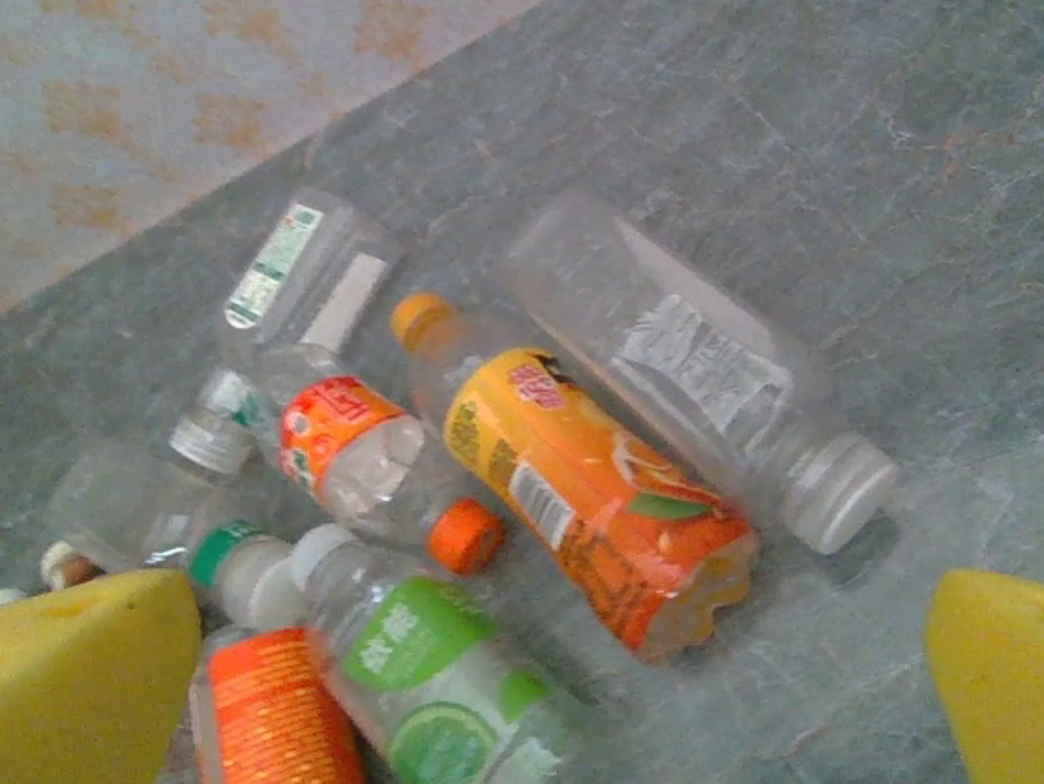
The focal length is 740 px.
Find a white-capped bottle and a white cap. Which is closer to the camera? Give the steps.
White-capped bottle: pixel (728, 389), depth ~ 23.4 cm
White cap: pixel (319, 541), depth ~ 32.7 cm
Depths: 23.4 < 32.7
Closer: white-capped bottle
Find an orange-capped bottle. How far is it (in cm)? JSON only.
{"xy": [656, 550], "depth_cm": 24.4}
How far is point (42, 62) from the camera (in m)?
0.477
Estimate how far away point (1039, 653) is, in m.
0.073
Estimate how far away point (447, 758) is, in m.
0.246
